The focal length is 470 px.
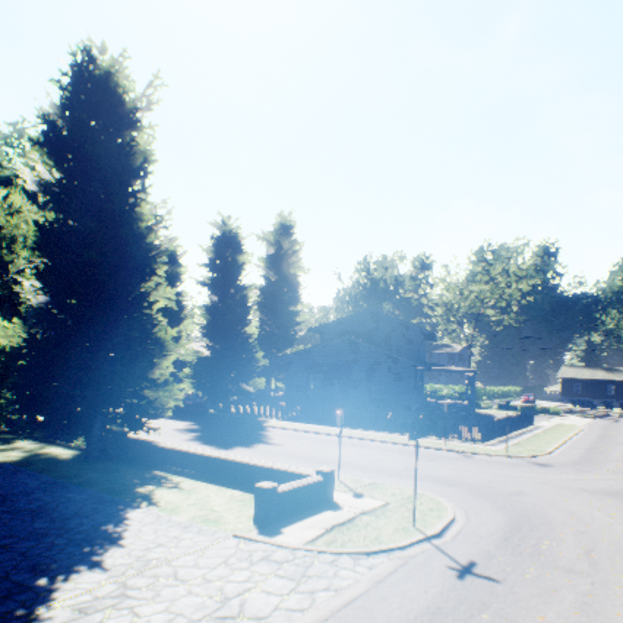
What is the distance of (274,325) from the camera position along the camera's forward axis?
64313 mm

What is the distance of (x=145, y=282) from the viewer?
19800 mm

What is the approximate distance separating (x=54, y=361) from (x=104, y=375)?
163 cm

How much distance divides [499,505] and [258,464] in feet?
24.3

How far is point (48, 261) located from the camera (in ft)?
58.3

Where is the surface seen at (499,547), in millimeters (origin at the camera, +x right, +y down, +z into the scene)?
(4221, 5310, 9771)

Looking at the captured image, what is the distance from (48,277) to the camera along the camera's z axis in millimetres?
17152

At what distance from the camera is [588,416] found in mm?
48726

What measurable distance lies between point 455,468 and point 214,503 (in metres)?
10.4

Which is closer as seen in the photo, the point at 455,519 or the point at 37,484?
the point at 455,519

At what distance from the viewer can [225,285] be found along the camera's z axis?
38.6 meters

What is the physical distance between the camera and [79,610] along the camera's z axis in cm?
683

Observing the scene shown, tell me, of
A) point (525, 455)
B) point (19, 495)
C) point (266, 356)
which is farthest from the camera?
point (266, 356)

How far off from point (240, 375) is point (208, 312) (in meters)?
5.64

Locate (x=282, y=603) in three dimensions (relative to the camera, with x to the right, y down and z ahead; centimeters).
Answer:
(-45, 468, 709)

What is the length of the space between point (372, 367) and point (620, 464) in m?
18.7

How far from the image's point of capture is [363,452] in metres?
21.5

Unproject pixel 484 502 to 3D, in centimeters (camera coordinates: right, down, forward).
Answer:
(526, 580, 1335)

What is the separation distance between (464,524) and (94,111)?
19.3 m

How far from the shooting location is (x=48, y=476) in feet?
49.9

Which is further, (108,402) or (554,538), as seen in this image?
(108,402)

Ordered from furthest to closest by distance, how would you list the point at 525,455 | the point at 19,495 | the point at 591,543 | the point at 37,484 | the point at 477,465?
the point at 525,455
the point at 477,465
the point at 37,484
the point at 19,495
the point at 591,543

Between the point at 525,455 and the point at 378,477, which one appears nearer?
the point at 378,477
